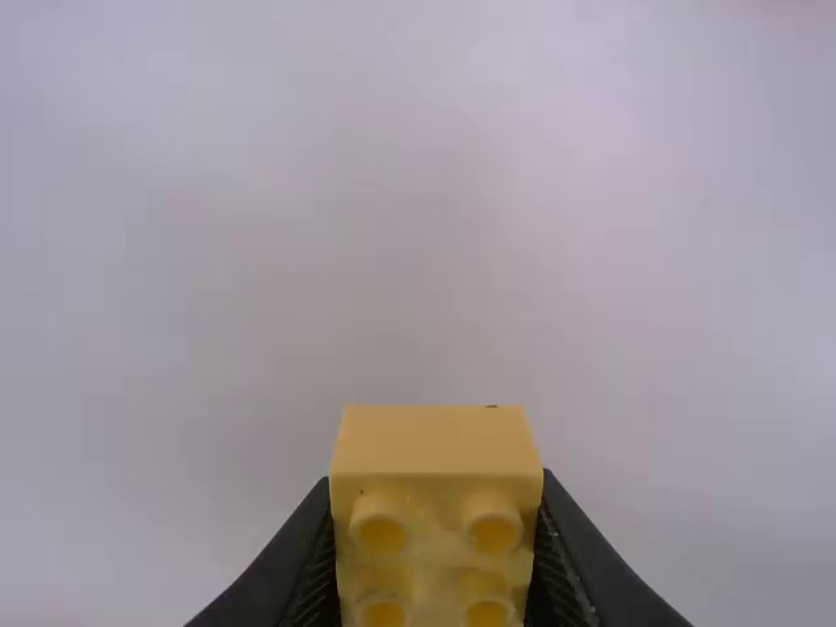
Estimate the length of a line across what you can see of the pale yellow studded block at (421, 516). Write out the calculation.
Actual size ≈ 3.1 cm
Edge pixels: (333, 516), (534, 516)
Apparent size = 534 - 333 = 201 px
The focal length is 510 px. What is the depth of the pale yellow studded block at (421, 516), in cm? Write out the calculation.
Distance = focal length · actual size / apparent size = 510 · 3.1 / 201 = 7.9 cm
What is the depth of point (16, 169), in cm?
16.8
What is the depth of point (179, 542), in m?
0.208
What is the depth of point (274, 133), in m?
0.158
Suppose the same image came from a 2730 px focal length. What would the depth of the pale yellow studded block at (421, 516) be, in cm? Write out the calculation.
Distance = focal length · actual size / apparent size = 2730 · 3.1 / 201 = 42.1 cm
